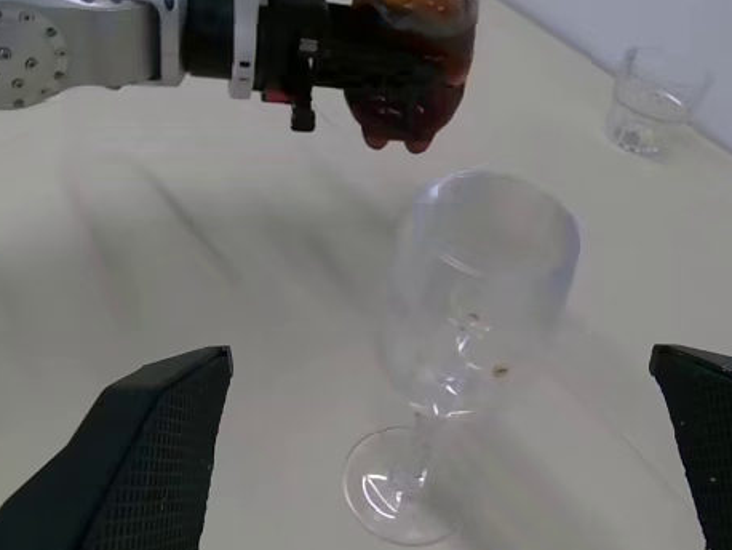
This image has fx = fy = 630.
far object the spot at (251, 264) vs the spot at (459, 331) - the spot at (251, 264)
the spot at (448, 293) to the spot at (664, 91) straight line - 19.2 in
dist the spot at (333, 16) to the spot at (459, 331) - 7.8 in
